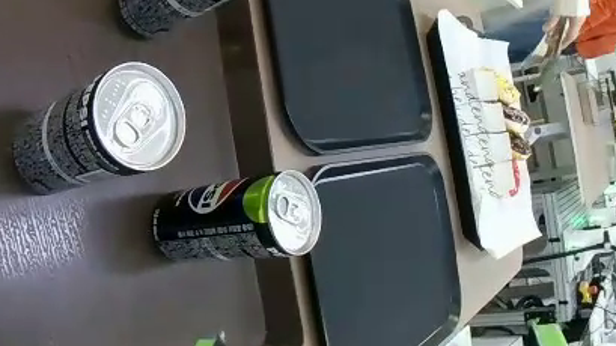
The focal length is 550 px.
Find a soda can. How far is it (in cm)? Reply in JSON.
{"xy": [265, 215], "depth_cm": 30.5}
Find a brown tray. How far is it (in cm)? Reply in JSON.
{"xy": [74, 324], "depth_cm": 31.3}
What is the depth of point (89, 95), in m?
0.229
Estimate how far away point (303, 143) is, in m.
0.537
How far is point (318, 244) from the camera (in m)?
0.540
